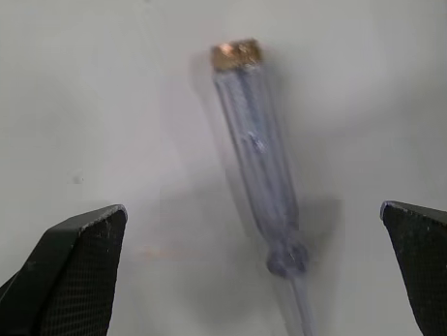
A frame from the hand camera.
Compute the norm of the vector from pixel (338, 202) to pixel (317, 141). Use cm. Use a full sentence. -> From pixel (338, 202) to pixel (317, 141) it is 2 cm.
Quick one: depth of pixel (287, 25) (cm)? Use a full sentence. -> In this image, the depth of pixel (287, 25) is roughly 10 cm.
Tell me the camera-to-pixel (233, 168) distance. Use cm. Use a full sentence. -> Pixel (233, 168) lies at roughly 11 cm from the camera.
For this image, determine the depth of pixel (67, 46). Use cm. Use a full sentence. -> In this image, the depth of pixel (67, 46) is roughly 10 cm.
